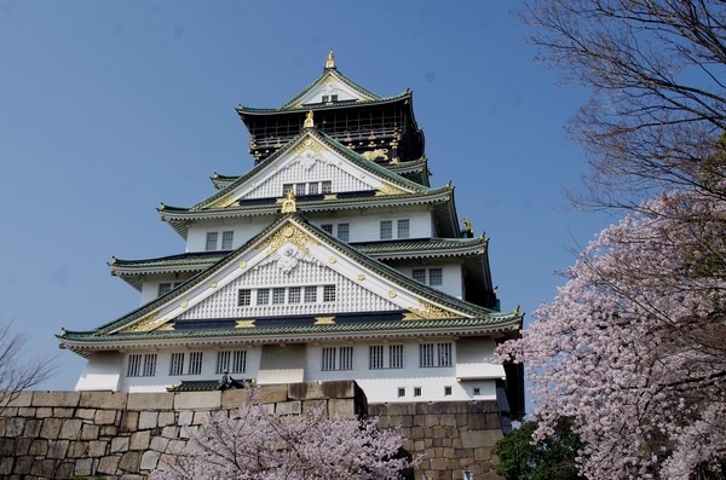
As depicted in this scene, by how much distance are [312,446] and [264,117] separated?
2931 centimetres

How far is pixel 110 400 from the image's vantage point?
14.3m

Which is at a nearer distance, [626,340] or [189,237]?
[626,340]

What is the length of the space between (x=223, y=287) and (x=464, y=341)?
8808mm

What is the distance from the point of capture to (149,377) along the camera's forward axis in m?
27.5

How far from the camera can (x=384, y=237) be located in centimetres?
3188

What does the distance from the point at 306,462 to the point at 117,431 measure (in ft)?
12.9

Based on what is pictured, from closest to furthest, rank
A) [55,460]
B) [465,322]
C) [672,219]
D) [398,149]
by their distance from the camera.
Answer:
[672,219] < [55,460] < [465,322] < [398,149]

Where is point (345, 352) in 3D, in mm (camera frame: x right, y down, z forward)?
(-591, 3789, 26453)

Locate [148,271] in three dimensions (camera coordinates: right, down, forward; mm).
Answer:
(-8578, 1256, 31375)

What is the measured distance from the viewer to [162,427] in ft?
46.0

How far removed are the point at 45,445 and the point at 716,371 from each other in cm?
1172

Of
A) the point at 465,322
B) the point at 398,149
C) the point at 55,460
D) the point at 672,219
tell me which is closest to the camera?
the point at 672,219

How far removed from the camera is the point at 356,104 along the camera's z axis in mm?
38844

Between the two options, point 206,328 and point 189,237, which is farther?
point 189,237

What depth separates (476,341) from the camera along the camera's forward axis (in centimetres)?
2566

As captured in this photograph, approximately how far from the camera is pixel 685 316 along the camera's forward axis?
1209 cm

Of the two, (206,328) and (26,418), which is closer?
(26,418)

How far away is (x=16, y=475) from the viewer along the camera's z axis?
14.0m

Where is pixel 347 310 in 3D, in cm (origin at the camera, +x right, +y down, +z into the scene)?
(-52, 241, 2698)

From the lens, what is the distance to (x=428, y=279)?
29891mm

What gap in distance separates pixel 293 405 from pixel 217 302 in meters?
14.6

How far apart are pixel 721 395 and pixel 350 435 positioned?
6.12 m
